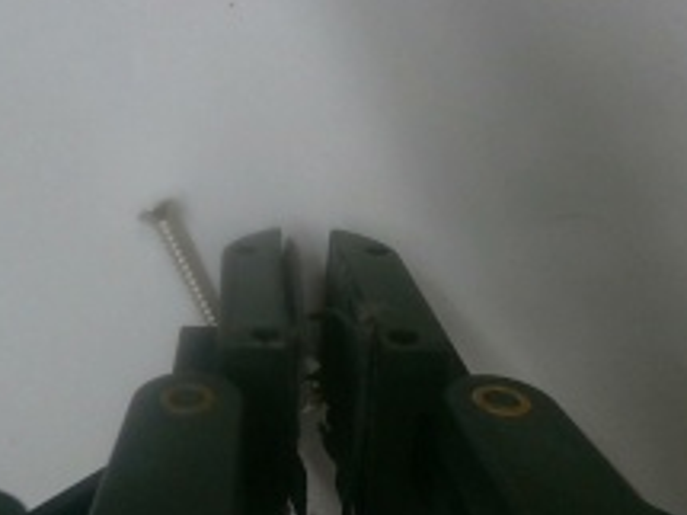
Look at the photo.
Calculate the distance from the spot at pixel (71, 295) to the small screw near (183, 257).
~2.0 cm

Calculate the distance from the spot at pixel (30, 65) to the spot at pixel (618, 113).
~10.0 cm

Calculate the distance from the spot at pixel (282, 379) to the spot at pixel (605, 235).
~6.5 cm

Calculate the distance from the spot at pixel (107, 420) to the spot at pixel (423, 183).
~6.5 cm

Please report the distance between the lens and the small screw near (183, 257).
~11.4 cm

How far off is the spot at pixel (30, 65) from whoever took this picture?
~11.7 cm

